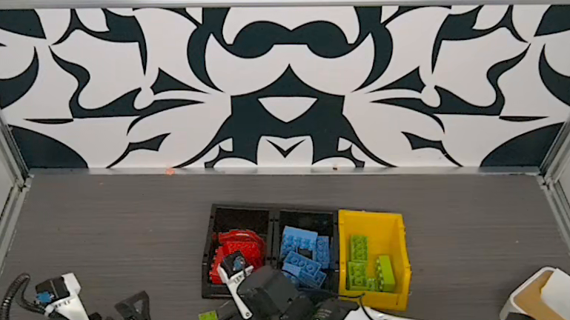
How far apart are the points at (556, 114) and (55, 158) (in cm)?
108.4
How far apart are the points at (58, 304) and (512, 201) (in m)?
0.980
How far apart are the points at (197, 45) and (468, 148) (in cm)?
63.6
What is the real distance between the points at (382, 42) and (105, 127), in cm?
58.6
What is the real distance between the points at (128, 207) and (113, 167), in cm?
11.0
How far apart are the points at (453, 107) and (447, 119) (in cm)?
3.7
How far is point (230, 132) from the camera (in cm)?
120.6
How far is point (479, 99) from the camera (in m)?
1.161
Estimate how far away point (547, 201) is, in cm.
123.6
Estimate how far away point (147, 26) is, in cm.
102.1
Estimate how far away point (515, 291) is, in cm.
97.8
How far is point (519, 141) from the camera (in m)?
1.231
